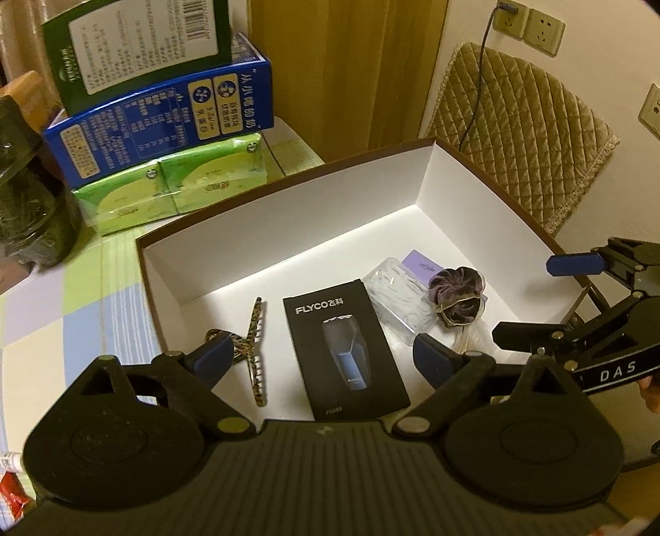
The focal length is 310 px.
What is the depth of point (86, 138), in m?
0.250
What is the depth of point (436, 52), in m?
0.628
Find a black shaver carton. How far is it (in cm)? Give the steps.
Position in the image: (345, 346)
Opposite edges: (300, 366), (387, 342)
Size in pixels = sqrt((387 - 300)**2 + (366 - 342)**2) = 90 px
Physical size ~ 7.7 cm
Depth = focal length * physical size / size in pixels = 310 * 7.7 / 90 = 26.5 cm
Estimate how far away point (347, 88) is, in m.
0.601
